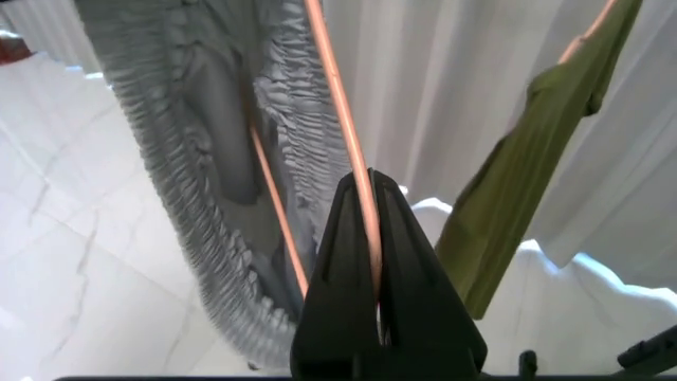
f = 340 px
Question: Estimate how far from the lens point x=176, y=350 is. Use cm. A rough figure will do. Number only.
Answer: 100

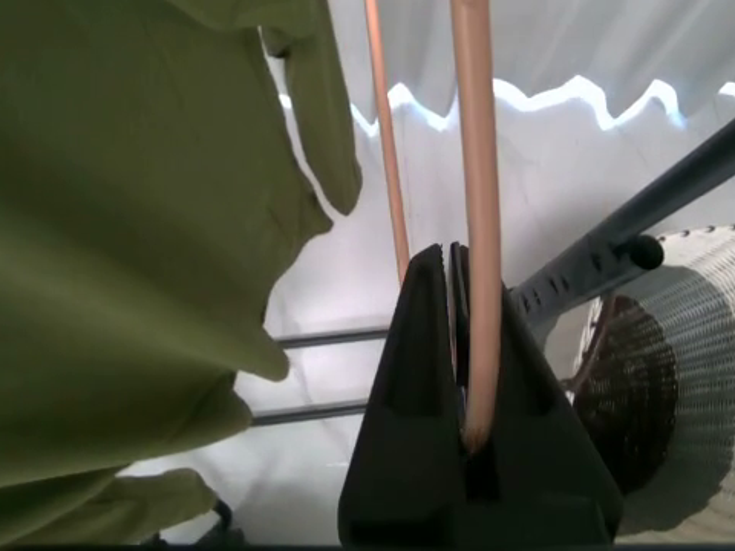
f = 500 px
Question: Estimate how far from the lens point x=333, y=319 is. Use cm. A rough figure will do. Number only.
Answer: 105

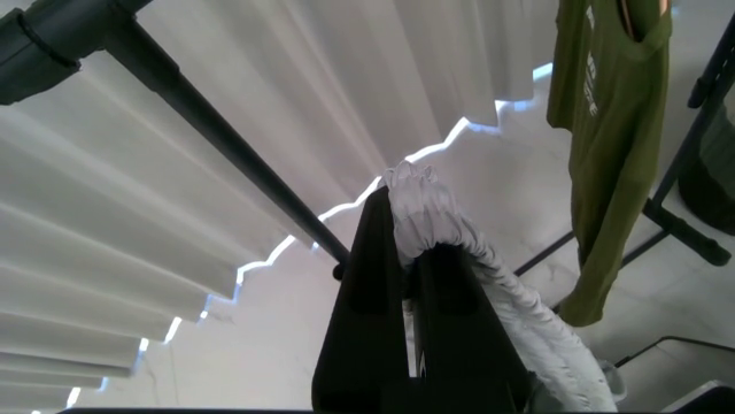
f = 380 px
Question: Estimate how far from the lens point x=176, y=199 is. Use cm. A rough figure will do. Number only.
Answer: 112

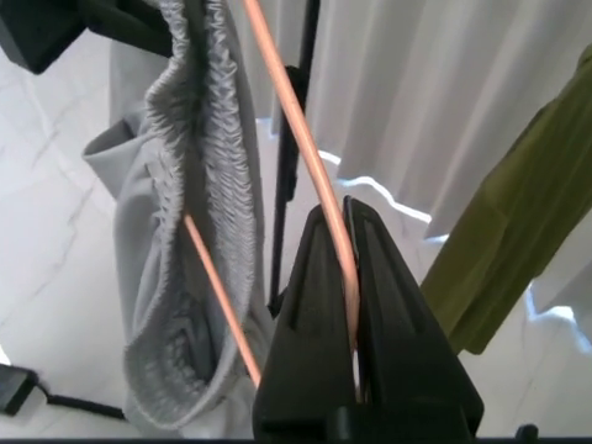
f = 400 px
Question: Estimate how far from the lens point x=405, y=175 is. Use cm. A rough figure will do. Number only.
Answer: 146

